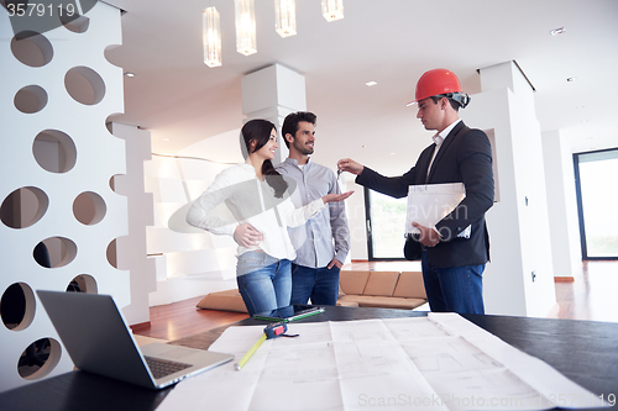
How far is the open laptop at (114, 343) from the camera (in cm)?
67.3
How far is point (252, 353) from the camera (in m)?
0.75
